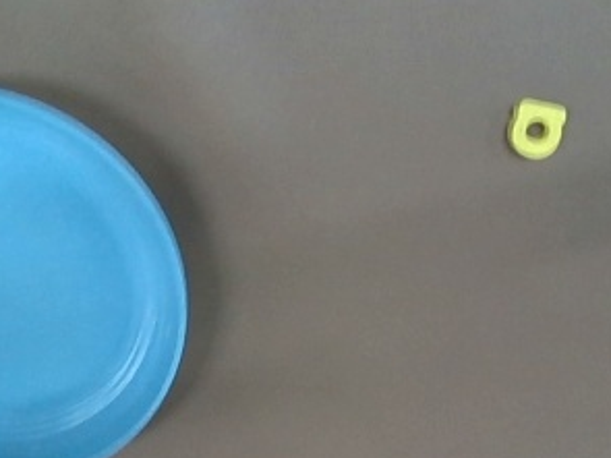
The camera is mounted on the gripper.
> What depth does the camera see the spot at (x=566, y=311) at?
approx. 42.4 cm
> What's the distance from my viewpoint to the spot at (x=135, y=434)?
approx. 42.1 cm
> At what distance from the camera does the spot at (x=404, y=123) appear?
approx. 39.5 cm
> So how far away from us is the spot at (x=48, y=3) in this picture?
approx. 37.0 cm
> How far are the spot at (x=332, y=125) and the spot at (x=117, y=282) from each other?
approx. 13.0 cm
> The spot at (x=332, y=125) — depth?
approx. 39.2 cm
